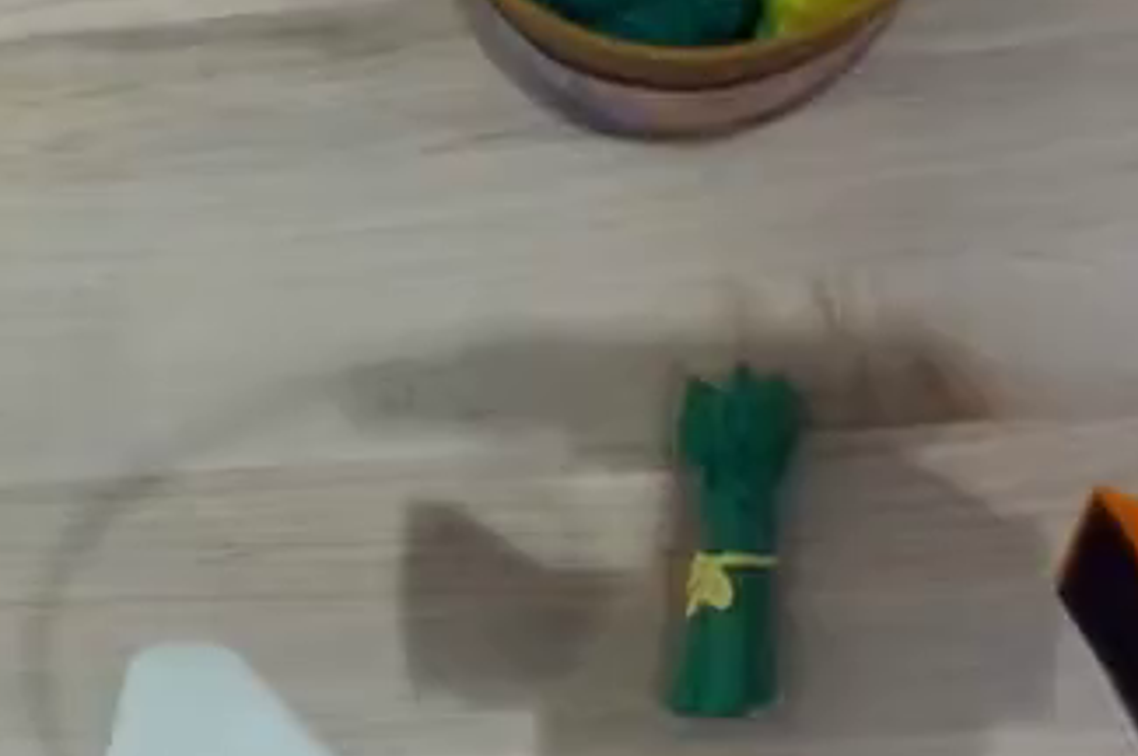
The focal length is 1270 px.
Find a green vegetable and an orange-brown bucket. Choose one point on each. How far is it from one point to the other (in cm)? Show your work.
Green vegetable: pixel (733, 551), depth: about 36.3 cm
Orange-brown bucket: pixel (670, 78), depth: about 33.6 cm
Offset in the image plane: about 12.6 cm
Depth offset = 36.3 - 33.6 = 2.7 cm
Straight-line distance = sqrt(offset in the image plane^2 + depth offset^2) = sqrt(12.6^2 + 2.7^2) = 12.9 cm
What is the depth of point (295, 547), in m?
0.399
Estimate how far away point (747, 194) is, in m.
0.394
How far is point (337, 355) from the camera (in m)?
0.403
